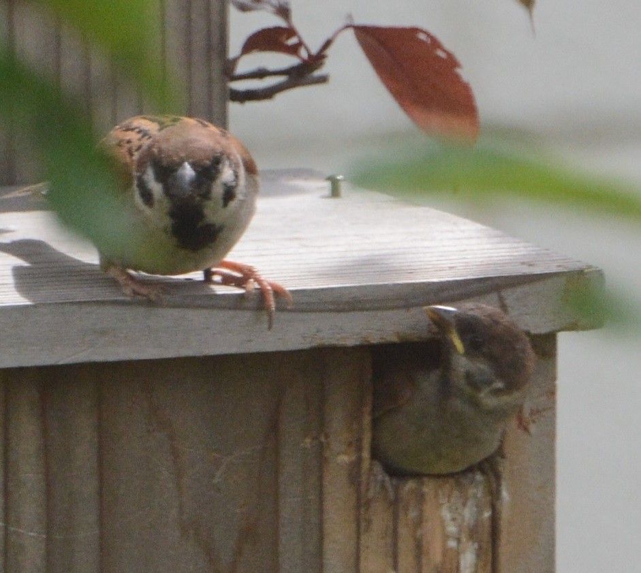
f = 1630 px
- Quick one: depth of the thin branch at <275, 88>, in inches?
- 19.1 inches
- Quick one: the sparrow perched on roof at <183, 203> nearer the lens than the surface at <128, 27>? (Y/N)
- N
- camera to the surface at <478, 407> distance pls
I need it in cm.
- 48.3 centimeters
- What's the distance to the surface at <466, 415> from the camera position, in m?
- 0.484 meters
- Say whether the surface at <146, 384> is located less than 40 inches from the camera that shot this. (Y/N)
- Y
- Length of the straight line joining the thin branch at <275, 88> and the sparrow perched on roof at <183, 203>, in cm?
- 4.4 centimeters
